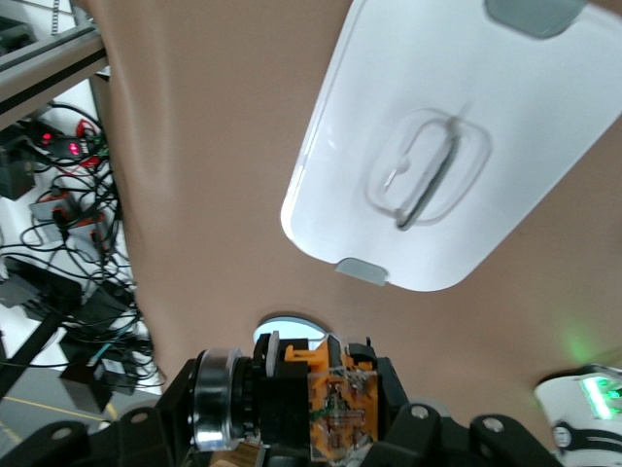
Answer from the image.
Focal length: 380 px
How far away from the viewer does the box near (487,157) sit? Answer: Maybe 34.4 cm.
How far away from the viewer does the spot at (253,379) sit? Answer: Maybe 13.1 cm.
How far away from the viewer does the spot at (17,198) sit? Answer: Maybe 64.8 cm.
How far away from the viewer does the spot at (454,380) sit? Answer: Maybe 87.9 cm.
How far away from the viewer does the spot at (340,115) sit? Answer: Maybe 34.0 cm.
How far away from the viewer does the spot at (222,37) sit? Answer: Maybe 45.7 cm.
